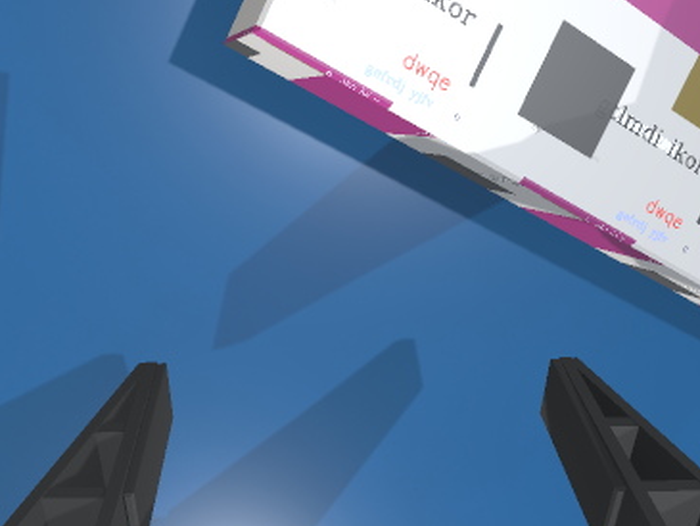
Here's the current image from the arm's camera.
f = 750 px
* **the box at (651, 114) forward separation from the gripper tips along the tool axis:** 3 centimetres
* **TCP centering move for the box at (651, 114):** right by 6 centimetres; up by 4 centimetres
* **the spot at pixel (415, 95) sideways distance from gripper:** right by 1 centimetre
